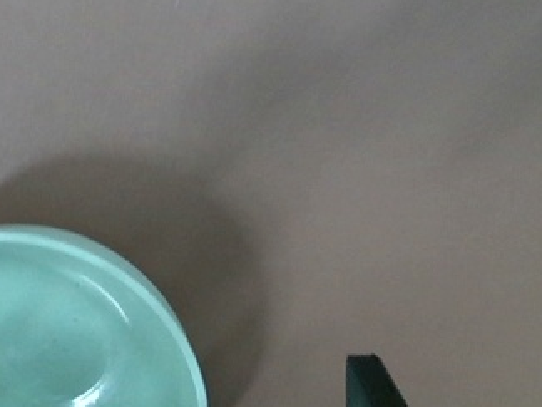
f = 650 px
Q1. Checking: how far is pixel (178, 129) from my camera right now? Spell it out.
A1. Twenty-five centimetres.

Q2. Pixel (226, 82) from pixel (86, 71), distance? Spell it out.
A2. Five centimetres.

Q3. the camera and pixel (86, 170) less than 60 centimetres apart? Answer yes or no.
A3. Yes.

